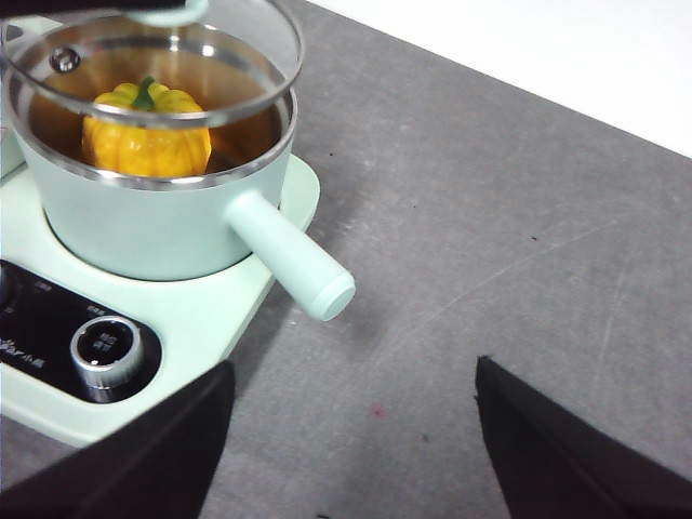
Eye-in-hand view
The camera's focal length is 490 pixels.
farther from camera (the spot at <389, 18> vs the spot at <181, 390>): spot at <389, 18>
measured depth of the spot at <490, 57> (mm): 678
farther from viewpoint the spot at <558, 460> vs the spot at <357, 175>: spot at <357, 175>
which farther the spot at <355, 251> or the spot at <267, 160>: spot at <355, 251>
